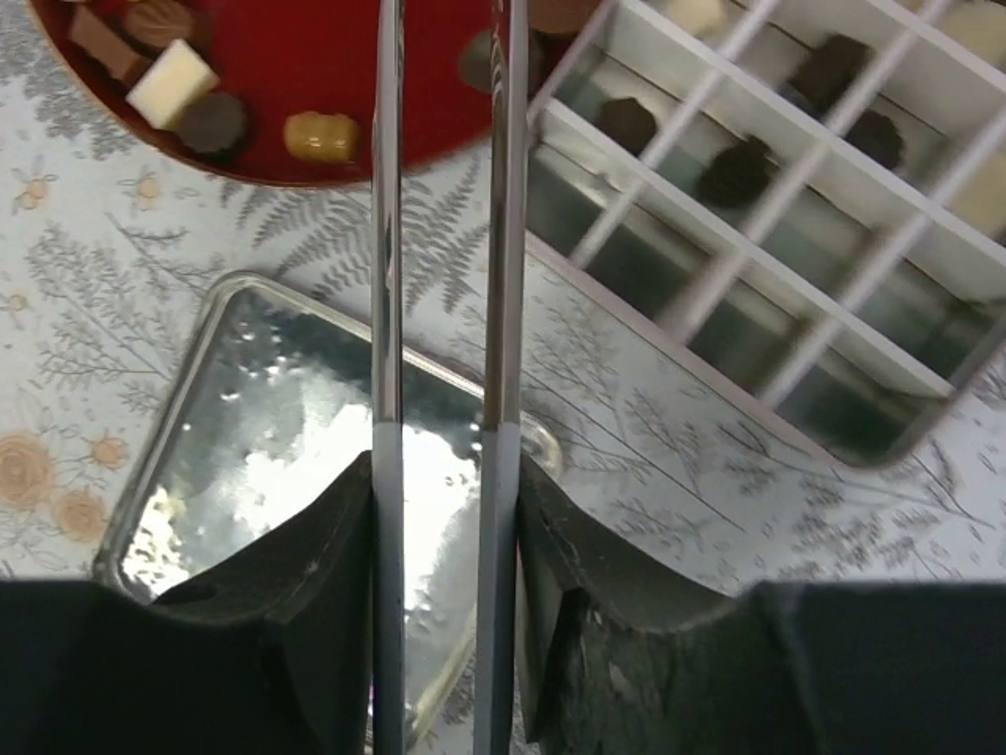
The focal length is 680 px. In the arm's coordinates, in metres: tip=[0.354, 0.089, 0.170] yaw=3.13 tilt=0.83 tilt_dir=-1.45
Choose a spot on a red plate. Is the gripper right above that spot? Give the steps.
Red plate: pixel (293, 51)
Spot straight below the gripper: (501, 404)
Offset right in the image ≈ -0.095 m
Offset up in the image ≈ 0.162 m
Image right, in the arm's axes = (cos(yaw), sin(yaw)) = (cos(3.13), sin(3.13)) = (-1.000, 0.012)
Image up, in the arm's axes = (-sin(yaw), cos(yaw)) = (-0.012, -1.000)
Move = offset right · image right + offset up · image up = -0.095 · (-1.000, 0.012) + 0.162 · (-0.012, -1.000) = (0.093, -0.163) m
Target = tip + move = (0.354, 0.089) + (0.093, -0.163) = (0.447, -0.074) m
Distance to move = √(0.093² + (-0.163)²) = 0.188 m
Lined up (within 0.02 m)? 0.188 ≥ 0.02, so no
